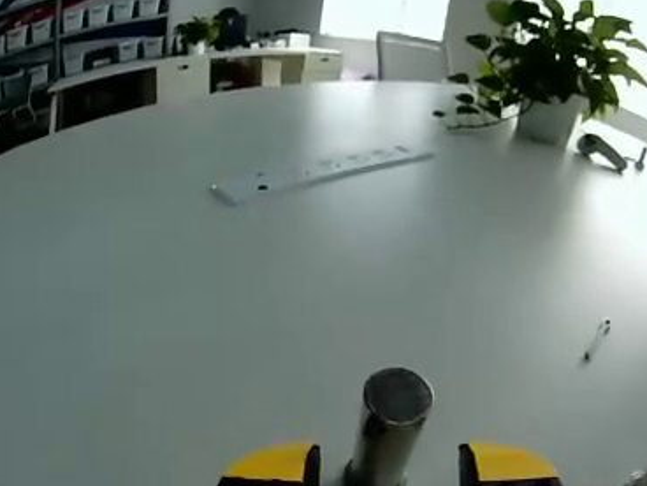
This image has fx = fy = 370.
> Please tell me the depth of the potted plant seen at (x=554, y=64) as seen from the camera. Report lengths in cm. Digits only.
58.6
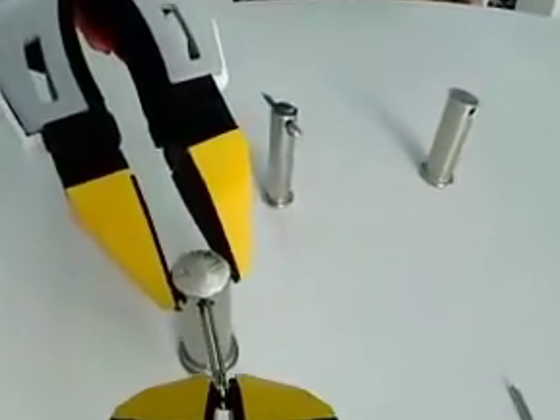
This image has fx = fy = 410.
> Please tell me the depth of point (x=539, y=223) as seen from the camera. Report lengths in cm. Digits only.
25.0
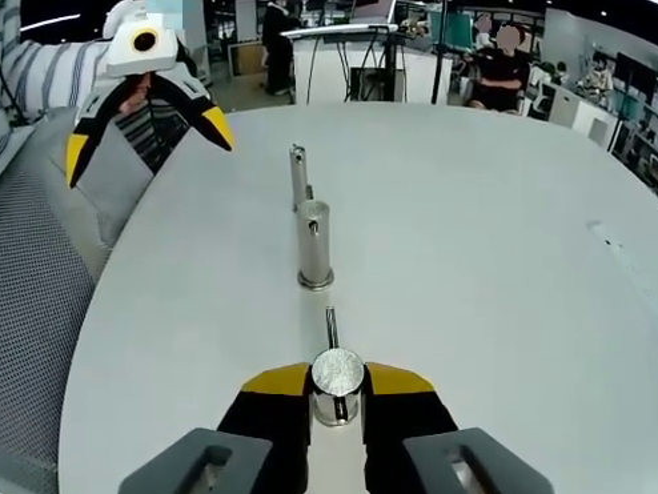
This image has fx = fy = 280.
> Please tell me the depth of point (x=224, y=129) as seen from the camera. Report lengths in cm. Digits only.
23.4
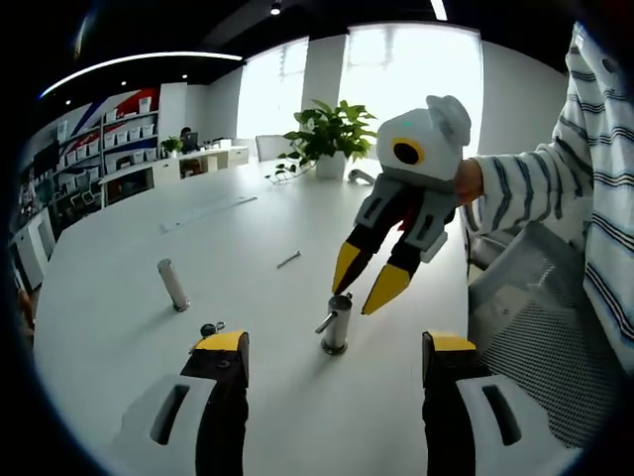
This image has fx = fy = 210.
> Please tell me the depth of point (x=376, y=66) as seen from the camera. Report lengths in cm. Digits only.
188.9
